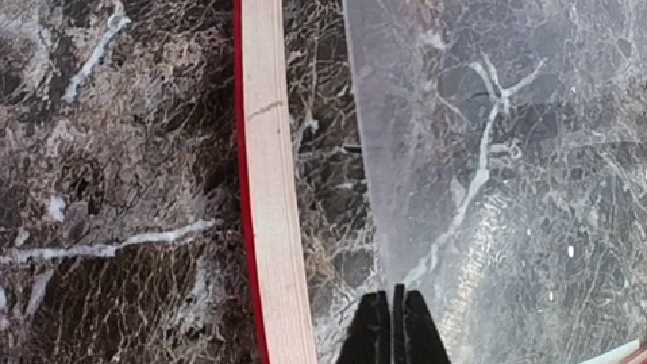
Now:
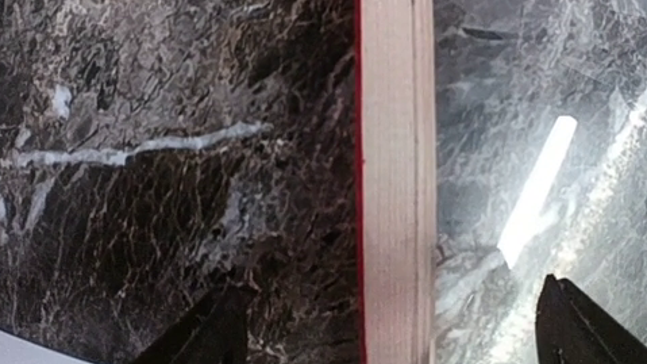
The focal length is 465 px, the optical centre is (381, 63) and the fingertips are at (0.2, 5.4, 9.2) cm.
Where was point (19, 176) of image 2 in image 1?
[19, 270]
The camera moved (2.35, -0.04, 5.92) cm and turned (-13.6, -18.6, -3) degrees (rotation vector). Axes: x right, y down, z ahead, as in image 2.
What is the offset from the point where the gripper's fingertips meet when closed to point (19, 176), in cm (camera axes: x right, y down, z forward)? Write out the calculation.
Match in image 1: (19, 270)
Lens distortion: too large to triangulate
Depth ≈ 10.6 cm
Right of the camera ≈ -10.8 cm
Down from the camera ≈ 3.3 cm
Offset = (right, down, depth) - fingertips = (-10.8, 3.3, 10.6) - (0.2, 5.4, 9.2) = (-11.0, -2.1, 1.4) cm
Between the fingers? no
